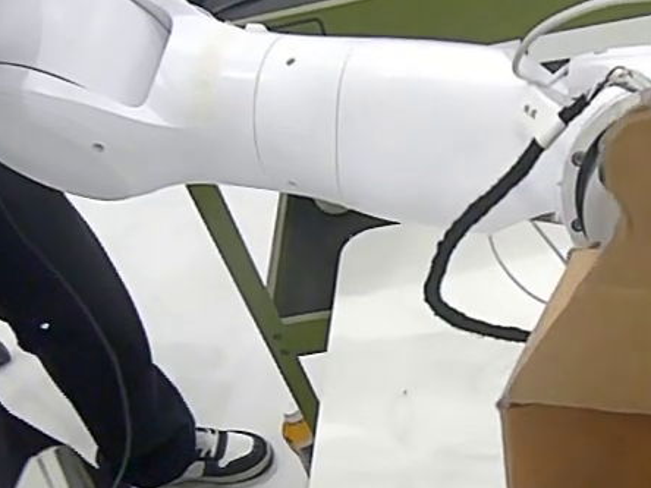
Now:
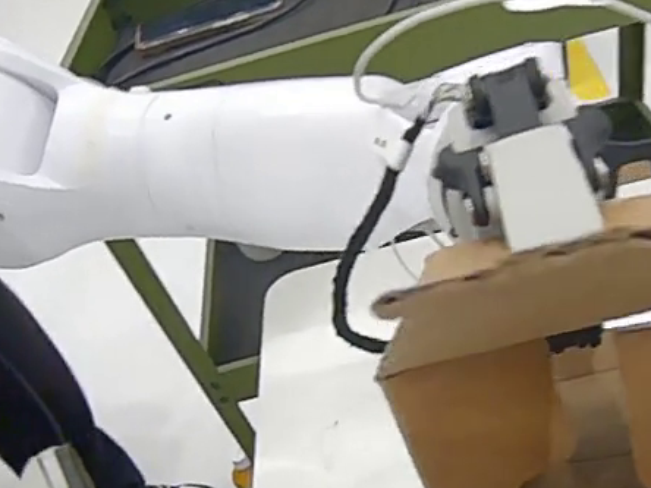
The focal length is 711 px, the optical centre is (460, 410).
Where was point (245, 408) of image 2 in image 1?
[306, 362]
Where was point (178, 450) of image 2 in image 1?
[230, 395]
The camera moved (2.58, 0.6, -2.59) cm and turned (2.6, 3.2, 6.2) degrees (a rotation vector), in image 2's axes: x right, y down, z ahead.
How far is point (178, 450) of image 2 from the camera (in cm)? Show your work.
Same point in image 1: (230, 395)
Lens distortion: small
Without the rotation = (230, 395) rotated by (-2.6, -3.2, -6.2) degrees = (187, 455)
Shift in x = 187 - 178 = 9 px, too small to triangulate
Depth by eye: about 128.1 cm
